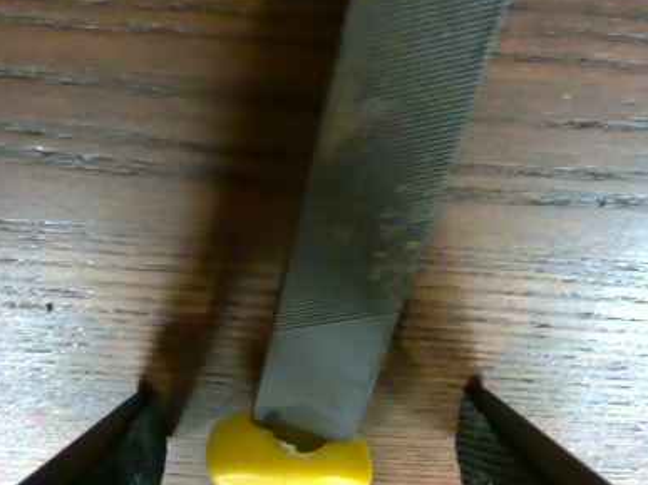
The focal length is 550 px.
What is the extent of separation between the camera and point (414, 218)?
0.207 feet

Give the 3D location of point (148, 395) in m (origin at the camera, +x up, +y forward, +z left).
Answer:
(-0.025, 0.088, 0.028)

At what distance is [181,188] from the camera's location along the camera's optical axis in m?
0.07

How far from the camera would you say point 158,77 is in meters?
0.06

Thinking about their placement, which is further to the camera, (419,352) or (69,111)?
(419,352)

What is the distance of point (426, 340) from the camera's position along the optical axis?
0.08 m

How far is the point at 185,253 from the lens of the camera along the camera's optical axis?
73mm

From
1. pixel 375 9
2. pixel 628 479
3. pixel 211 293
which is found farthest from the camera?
pixel 628 479

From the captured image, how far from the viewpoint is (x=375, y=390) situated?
0.09 metres

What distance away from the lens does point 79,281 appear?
0.245 ft

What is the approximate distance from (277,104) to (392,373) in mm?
45

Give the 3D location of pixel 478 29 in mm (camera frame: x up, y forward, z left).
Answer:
(21, 54, -15)

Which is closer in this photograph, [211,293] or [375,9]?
[375,9]

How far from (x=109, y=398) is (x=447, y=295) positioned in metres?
0.06

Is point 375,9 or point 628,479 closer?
point 375,9

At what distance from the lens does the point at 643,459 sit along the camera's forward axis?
9.7 cm

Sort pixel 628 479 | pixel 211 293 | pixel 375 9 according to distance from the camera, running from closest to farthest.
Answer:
pixel 375 9
pixel 211 293
pixel 628 479

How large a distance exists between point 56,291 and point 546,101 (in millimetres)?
69

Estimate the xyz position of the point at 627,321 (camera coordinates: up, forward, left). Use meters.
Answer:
(-0.012, 0.080, -0.044)

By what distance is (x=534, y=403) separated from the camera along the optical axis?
0.09 m

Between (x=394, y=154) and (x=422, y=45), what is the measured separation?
12 mm

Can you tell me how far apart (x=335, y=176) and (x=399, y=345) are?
33 mm

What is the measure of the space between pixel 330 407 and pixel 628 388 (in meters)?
0.05
